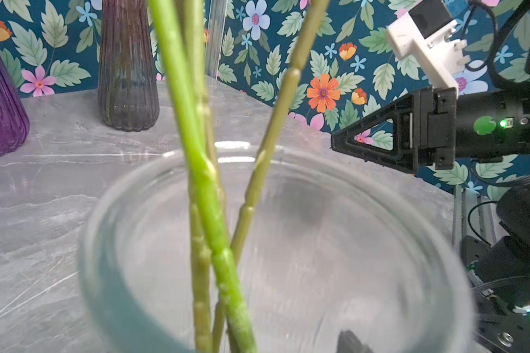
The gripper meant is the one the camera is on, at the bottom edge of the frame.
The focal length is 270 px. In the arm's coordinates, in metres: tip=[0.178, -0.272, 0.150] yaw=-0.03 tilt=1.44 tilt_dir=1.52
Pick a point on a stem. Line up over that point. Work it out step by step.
Stem: pixel (245, 331)
Where the gripper would land: (242, 350)
Gap right in the picture: about -0.004 m
Gap up in the picture: about -0.005 m, after correcting for the viewing angle (in raw pixels, the point is above the landing spot)
Picture right, in the arm's axes = (cos(yaw), sin(yaw)) = (cos(-0.03), sin(-0.03)) = (1.000, -0.030)
Picture up, in the arm's axes = (-sin(yaw), cos(yaw)) = (0.030, 1.000)
Move = gap right * picture right + gap up * picture up = -0.004 * (1.000, -0.030) + (-0.005) * (0.030, 1.000) = (-0.004, -0.005) m
Goal = tip + move = (0.178, -0.272) + (-0.004, -0.005) = (0.174, -0.277) m
Length of the move = sqrt((-0.004)^2 + (-0.005)^2) = 0.006 m
Lined up before moving (within 0.02 m)? 0.006 < 0.02, so yes
